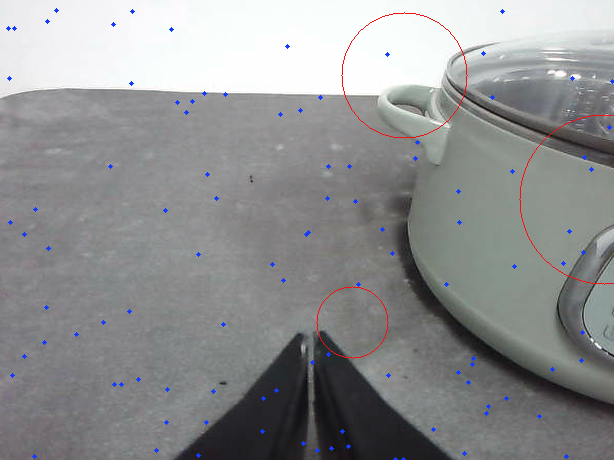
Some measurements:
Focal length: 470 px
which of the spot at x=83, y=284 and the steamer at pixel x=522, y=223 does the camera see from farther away The more distant is the spot at x=83, y=284.
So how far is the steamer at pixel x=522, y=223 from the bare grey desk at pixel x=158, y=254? 0.257 m or so.
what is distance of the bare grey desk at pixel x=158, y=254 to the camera Somewhere near 0.361 m.
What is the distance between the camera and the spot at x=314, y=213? 0.420 m, roughly.
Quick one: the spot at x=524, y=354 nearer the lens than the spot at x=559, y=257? No
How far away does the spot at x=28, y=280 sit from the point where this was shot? 0.331 m from the camera.
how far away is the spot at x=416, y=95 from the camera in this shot It's roughly 0.313 m from the lens.
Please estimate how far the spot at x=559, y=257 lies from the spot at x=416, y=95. Roughly 0.150 m.
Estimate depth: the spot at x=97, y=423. Approximately 0.239 m.
